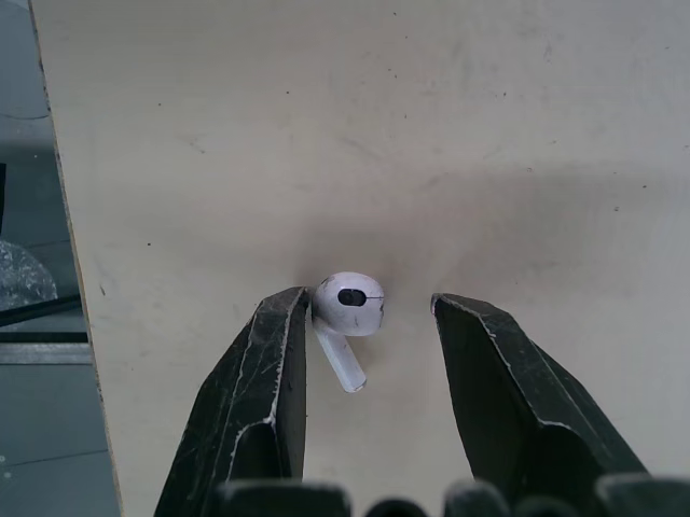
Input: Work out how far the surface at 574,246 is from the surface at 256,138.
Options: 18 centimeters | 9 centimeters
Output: 9 centimeters
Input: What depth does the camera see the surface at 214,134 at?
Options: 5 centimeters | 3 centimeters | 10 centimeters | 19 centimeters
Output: 10 centimeters
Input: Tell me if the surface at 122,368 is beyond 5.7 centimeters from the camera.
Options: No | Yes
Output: Yes
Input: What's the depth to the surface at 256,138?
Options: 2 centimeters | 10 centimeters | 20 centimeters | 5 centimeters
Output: 10 centimeters
